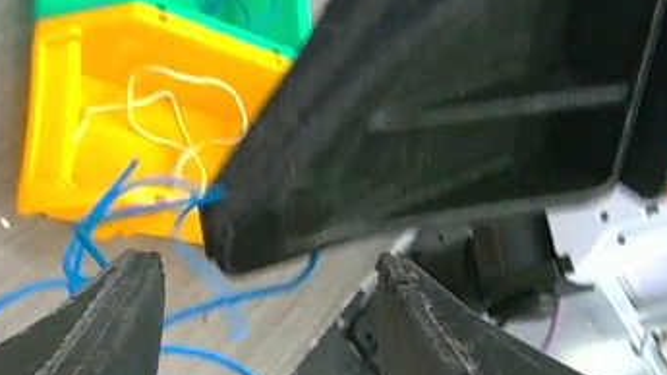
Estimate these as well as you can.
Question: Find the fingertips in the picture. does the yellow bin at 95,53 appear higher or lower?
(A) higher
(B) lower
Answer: A

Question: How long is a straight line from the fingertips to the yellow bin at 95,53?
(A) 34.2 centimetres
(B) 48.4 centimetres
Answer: A

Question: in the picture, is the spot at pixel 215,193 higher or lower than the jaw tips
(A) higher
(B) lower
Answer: A

